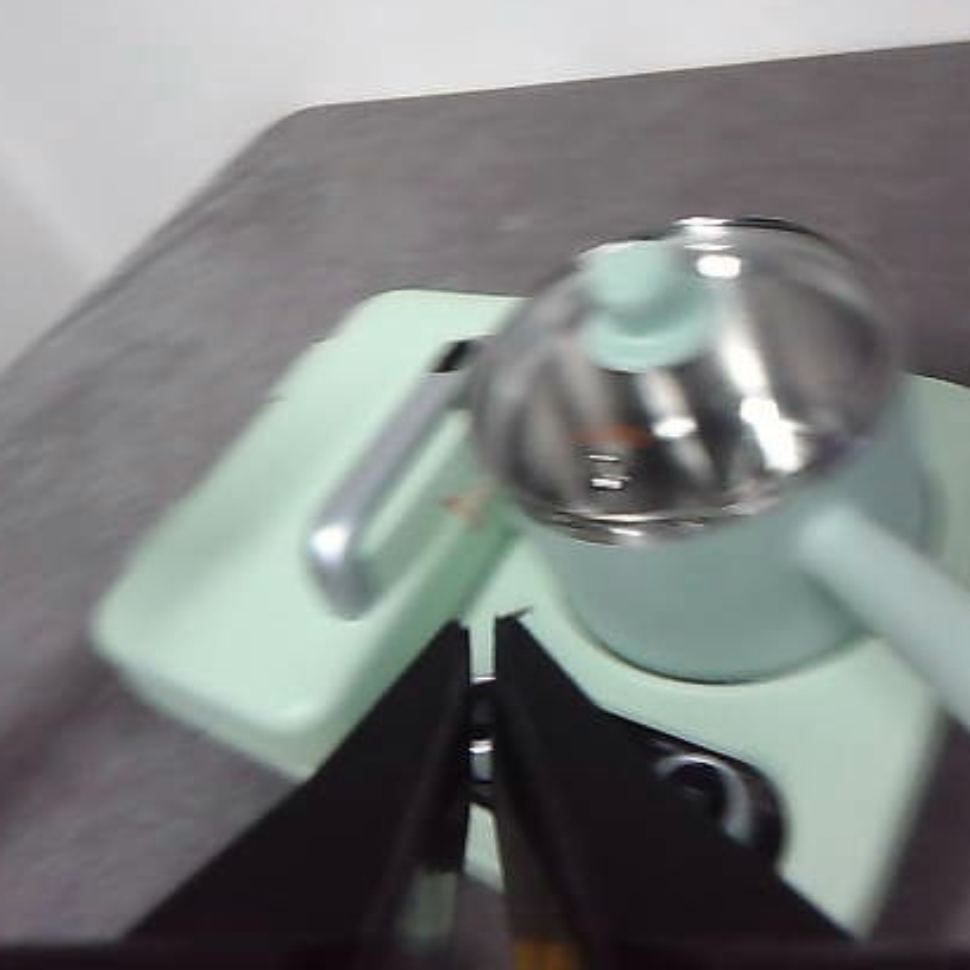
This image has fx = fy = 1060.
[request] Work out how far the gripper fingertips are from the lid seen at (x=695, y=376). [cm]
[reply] Around 26.2 centimeters, I'd say.
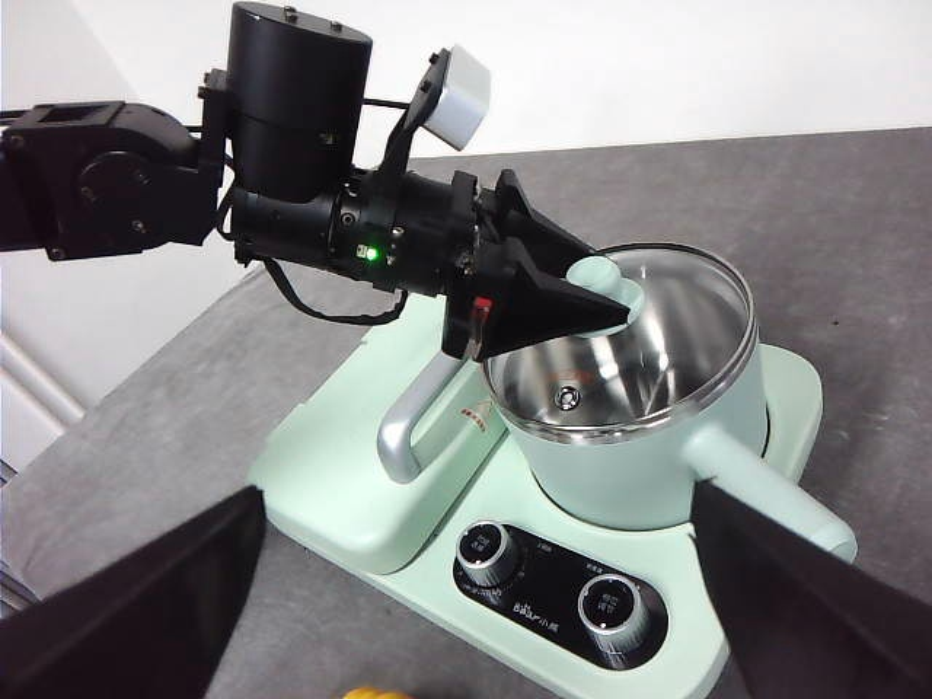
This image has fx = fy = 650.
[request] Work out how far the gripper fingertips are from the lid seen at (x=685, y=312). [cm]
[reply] Around 29.5 centimeters, I'd say.
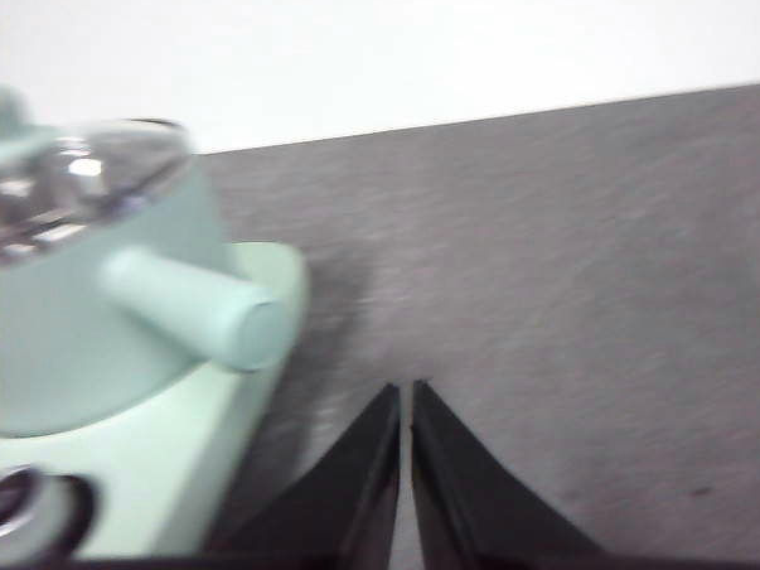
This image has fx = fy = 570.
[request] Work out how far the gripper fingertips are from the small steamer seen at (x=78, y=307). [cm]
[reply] Around 17.0 centimeters, I'd say.
